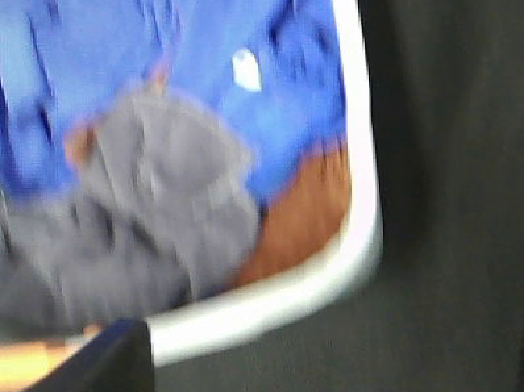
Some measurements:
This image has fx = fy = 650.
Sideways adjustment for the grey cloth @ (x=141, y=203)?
118 mm to the left
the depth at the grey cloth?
413 mm
